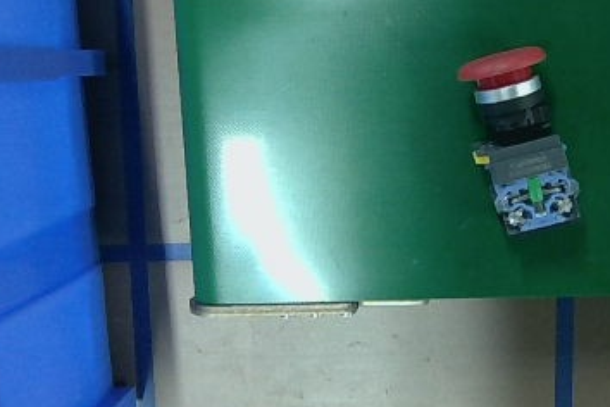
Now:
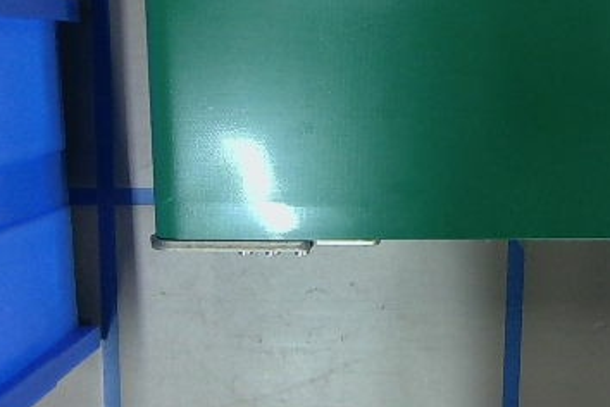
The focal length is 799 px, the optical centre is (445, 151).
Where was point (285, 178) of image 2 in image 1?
[325, 236]
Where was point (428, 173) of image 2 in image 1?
[477, 229]
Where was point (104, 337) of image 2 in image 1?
[140, 397]
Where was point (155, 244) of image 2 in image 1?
[195, 308]
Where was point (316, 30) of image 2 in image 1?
[356, 83]
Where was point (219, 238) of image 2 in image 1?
[261, 302]
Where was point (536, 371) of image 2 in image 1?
out of view
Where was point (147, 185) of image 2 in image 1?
[181, 241]
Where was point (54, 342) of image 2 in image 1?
out of view
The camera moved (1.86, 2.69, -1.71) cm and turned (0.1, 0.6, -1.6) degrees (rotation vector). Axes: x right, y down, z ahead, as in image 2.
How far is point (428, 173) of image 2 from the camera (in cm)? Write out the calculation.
Match in image 1: (477, 229)
Lens distortion: small
With the camera's turn undone = (477, 229) rotated by (-0.1, -0.6, 1.6) degrees = (466, 231)
Disparity in y = 231 - 173 = 58 px
Pixels from centre = 231 - 151 = 80 px
Depth = (focal length * move down - pixels from centre * move ahead) / disparity = (799 * 2.69 - 80 * (-1.71)) / 58 = (2149.31 - (-136.8)) / 58 = 2286.11 / 58 = 39.4 cm
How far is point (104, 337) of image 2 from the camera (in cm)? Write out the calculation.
Match in image 1: (140, 397)
Lens distortion: small
With the camera's turn undone = (140, 397) rotated by (-0.1, -0.6, 1.6) degrees = (123, 391)
Disparity in y = 391 - 337 = 54 px
Pixels from centre = 391 - 151 = 240 px
Depth = (focal length * move down - pixels from centre * move ahead) / disparity = (799 * 2.69 - 240 * (-1.71)) / 54 = (2149.31 - (-410.4)) / 54 = 2559.71 / 54 = 47.4 cm
